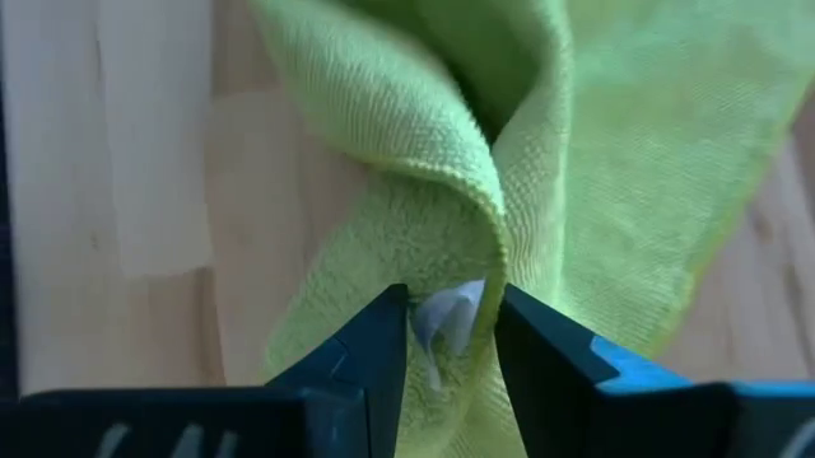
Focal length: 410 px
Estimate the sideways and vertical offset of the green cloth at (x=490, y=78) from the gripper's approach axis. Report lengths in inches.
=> Right: 0.6 inches, up: 2.2 inches
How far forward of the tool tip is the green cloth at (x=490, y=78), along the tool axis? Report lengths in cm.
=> Approx. 5.2 centimetres
